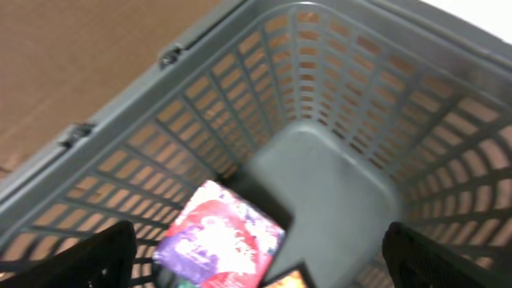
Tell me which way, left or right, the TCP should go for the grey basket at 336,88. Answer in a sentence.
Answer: Horizontally, the grey basket at 336,88 is offset from the gripper to the right.
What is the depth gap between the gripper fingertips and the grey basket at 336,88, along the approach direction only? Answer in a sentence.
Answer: Depth-wise, along the approach, the grey basket at 336,88 lies in front of the fingers by 10.2 inches.
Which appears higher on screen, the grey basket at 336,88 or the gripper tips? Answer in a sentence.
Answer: In the picture, the grey basket at 336,88 appears higher than the gripper tips.
